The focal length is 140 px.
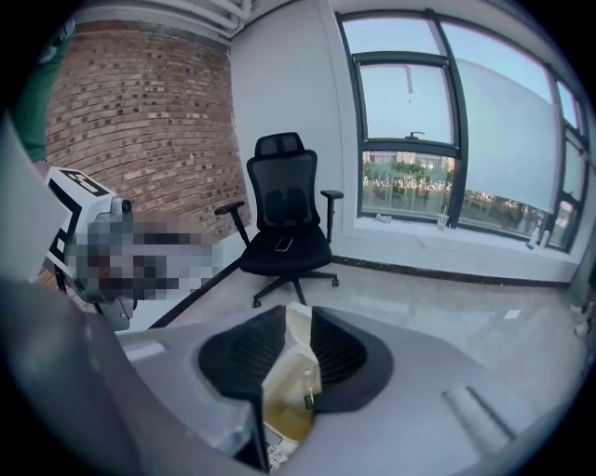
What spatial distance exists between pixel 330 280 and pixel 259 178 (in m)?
0.975

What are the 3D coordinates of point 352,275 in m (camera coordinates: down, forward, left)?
(0.313, 1.138, -0.450)

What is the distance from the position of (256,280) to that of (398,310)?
1.158 m

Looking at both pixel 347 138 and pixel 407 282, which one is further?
pixel 407 282

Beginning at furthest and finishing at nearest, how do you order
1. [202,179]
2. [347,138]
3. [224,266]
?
[224,266] → [202,179] → [347,138]

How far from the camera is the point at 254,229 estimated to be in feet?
5.228

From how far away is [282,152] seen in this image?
90.4cm

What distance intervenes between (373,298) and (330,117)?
133.9 cm

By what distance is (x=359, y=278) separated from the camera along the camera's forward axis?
1.097 metres

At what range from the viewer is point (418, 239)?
881 millimetres

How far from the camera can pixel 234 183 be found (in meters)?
1.290

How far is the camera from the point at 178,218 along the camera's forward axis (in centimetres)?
86.5

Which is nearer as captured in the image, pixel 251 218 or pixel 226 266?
pixel 226 266

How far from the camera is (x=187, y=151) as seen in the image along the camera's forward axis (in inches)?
32.06

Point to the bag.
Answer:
(289, 395)

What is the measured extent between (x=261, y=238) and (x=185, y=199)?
0.696 m

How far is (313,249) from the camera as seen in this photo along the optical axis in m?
0.754

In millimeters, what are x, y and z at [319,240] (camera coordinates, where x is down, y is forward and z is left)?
(7, 821, -118)
